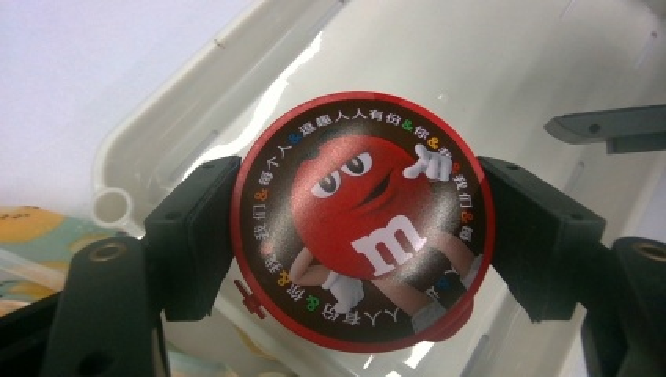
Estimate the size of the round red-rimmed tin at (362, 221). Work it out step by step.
Physical size ~ 6.8 cm
Edge pixels: (231, 221), (494, 221)
Apparent size = 494 - 231 = 263 px
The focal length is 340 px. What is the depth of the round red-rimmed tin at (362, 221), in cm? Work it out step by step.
Distance from the camera = focal length * physical size / apparent size = 340 * 6.8 / 263 = 8.8 cm
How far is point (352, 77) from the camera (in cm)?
20.2
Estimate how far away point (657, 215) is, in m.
0.198
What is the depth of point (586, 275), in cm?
7.2
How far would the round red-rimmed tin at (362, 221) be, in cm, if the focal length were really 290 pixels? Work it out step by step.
Distance from the camera = focal length * physical size / apparent size = 290 * 6.8 / 263 = 7.5 cm
